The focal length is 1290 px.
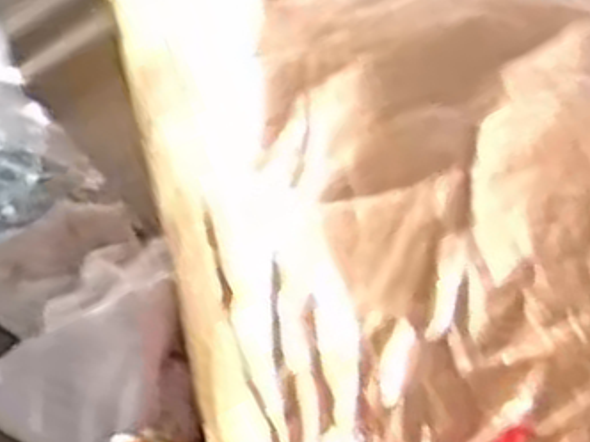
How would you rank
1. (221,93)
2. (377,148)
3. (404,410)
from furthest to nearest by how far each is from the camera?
(221,93), (377,148), (404,410)

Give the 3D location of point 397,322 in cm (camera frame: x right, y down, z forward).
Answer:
(5.4, 5.3, 67.3)

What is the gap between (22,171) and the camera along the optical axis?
37.84 inches

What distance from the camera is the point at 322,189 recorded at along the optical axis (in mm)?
746

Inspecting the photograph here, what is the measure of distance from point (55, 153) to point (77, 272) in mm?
97

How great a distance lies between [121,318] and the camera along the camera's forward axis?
0.870m

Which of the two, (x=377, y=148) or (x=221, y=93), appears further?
(x=221, y=93)

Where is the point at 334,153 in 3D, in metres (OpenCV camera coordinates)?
(0.024, -0.039, 0.751)

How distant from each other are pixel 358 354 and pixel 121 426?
243 millimetres

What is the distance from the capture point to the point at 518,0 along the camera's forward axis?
0.813 metres

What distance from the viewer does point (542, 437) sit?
62.7 centimetres

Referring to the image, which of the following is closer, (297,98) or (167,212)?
(297,98)

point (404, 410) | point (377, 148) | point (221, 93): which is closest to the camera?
point (404, 410)

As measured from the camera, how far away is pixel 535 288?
0.655 metres

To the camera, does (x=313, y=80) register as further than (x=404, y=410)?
Yes

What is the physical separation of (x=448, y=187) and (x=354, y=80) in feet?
0.337

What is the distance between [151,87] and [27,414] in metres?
0.240

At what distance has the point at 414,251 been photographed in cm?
69.0

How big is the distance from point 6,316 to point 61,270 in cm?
5.1

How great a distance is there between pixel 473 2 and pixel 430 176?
0.491 ft

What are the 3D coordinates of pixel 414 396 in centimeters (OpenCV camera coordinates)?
(6.1, 9.0, 65.6)

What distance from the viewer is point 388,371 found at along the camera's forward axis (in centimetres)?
66.6

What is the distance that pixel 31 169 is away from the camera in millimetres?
962
